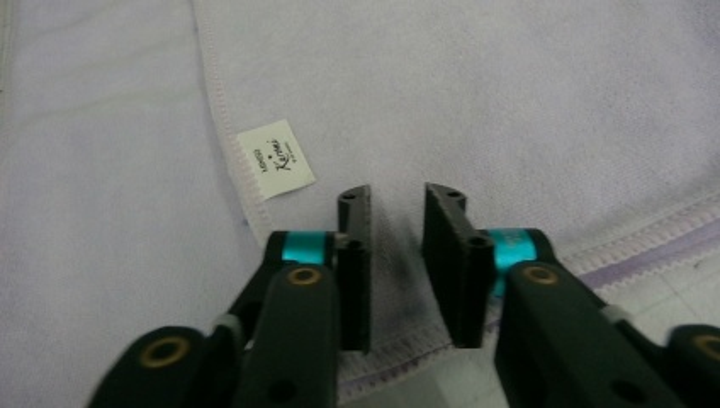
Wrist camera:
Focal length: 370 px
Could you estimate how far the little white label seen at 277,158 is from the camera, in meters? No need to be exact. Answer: Approx. 0.17 m.
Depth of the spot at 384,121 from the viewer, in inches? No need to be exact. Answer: Approx. 7 in.
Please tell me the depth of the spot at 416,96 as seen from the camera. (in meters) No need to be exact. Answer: Approx. 0.17 m.
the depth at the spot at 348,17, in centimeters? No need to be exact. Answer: Approx. 20 cm.
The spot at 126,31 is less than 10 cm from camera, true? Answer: No.
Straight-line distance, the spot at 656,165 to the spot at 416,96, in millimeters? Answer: Approx. 104 mm.
